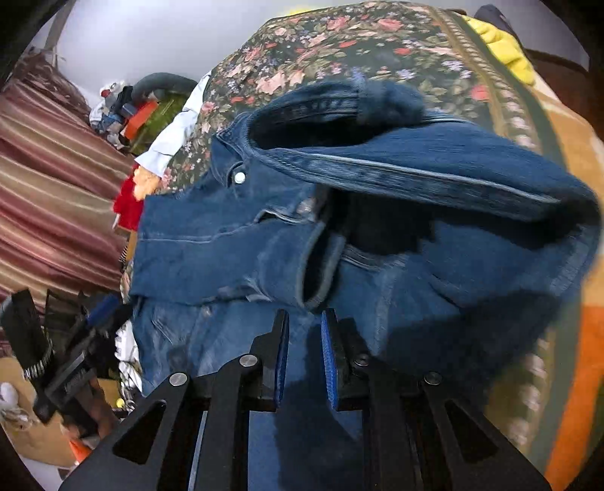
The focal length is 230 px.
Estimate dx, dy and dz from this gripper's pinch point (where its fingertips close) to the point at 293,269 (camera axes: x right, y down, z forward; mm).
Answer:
(-7, -28, 10)

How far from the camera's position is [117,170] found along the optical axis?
4.163ft

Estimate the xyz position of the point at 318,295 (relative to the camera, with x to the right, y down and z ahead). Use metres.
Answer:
(0.009, 0.024, 0.139)

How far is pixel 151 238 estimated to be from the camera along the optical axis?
36.6cm

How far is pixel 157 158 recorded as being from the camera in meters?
0.566

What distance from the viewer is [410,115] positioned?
0.119m

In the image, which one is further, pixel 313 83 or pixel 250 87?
pixel 250 87

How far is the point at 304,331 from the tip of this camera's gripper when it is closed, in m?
0.026

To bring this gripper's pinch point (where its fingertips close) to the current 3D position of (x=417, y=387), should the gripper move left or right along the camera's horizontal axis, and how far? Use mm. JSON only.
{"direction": "right", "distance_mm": 38}

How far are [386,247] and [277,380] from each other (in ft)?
0.343

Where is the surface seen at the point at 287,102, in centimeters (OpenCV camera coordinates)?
(-1.0, -8.8, 11.3)

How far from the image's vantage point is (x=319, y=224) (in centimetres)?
14.9

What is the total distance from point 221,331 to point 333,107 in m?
0.230

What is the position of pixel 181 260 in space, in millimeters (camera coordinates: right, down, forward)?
(-206, 10, 351)

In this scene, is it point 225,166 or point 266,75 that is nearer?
point 225,166

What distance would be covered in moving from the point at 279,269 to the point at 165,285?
1.001ft

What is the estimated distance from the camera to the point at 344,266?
151 millimetres

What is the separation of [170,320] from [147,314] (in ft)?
0.204

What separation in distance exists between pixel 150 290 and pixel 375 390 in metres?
0.423

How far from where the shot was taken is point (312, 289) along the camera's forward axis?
0.141 metres

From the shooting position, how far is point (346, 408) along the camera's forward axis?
0.066 meters

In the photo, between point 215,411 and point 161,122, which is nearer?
point 215,411

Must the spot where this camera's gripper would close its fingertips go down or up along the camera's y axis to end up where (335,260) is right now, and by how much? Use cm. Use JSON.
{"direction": "up", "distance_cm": 3.3}

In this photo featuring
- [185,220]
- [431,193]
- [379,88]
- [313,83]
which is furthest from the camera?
[185,220]

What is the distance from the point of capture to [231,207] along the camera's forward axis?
1.095 feet

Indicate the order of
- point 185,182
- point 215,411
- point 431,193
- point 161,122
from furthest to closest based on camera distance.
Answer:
point 161,122 → point 185,182 → point 431,193 → point 215,411

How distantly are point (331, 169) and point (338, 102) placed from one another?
61 mm
